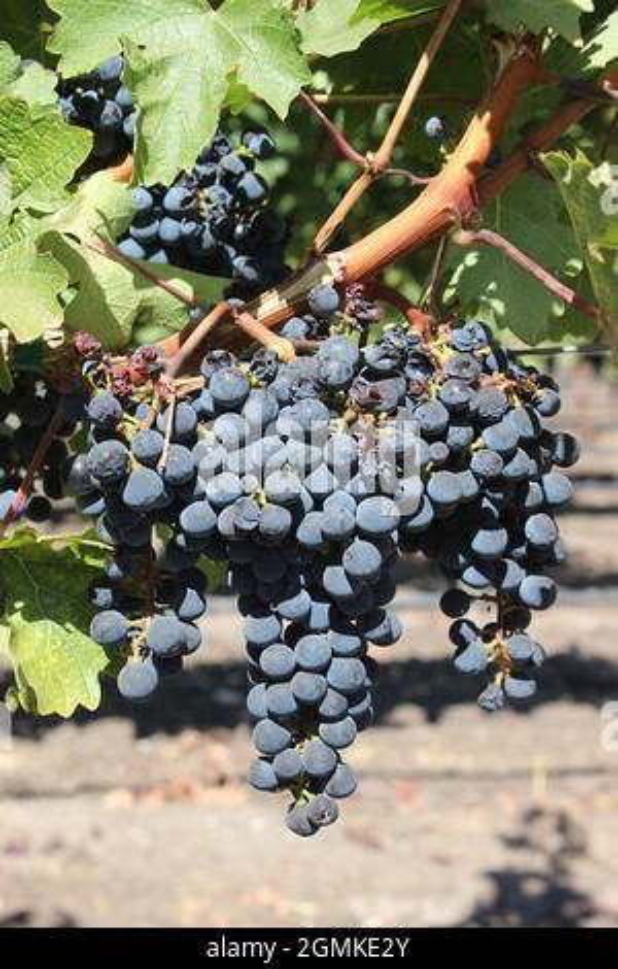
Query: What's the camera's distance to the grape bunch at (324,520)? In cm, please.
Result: That's 65.1cm.
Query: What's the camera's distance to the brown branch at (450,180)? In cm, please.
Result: That's 70.1cm.
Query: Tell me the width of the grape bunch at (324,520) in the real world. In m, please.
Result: About 0.160m, judging by the image.
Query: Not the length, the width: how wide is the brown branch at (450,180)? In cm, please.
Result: About 1.6cm.
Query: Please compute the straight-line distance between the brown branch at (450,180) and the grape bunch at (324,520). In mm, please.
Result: About 130mm apart.
